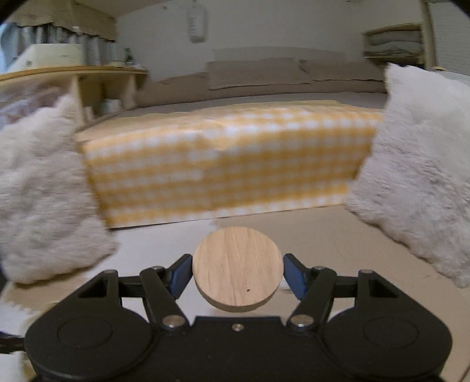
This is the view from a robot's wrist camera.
- Set the gripper width for the wooden disc: how wide is it? A rough figure will do. Answer in a sentence.
- That'd be about 54mm.
- How far does the camera sit from the wooden disc? A rough figure will do. Answer in a sentence.
- I'd say 128mm.
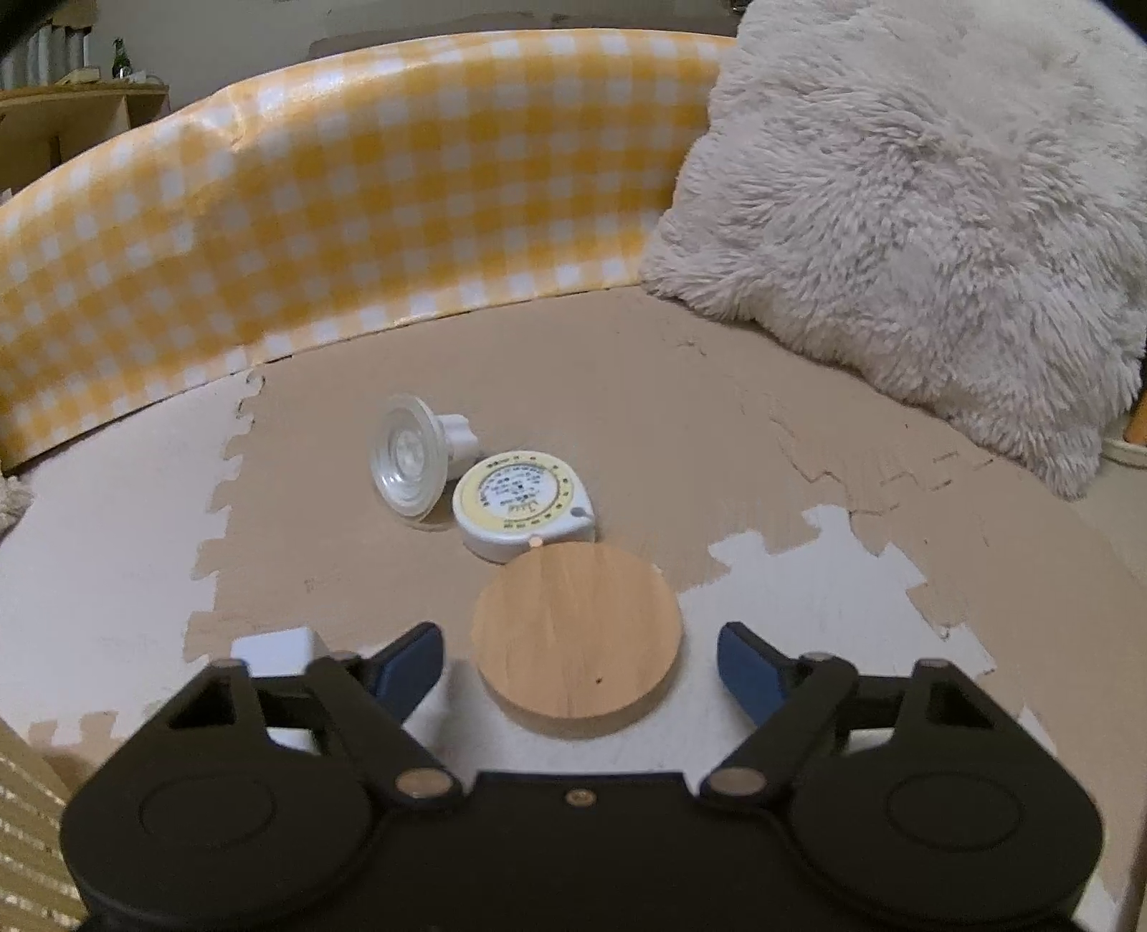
- Set the gripper width for the tape measure: how wide is it? A rough figure will do. Answer in a sentence.
- That'd be about 52mm.
- How far does the camera sit from the tape measure? A rough figure will do. Answer in a sentence.
- I'd say 210mm.
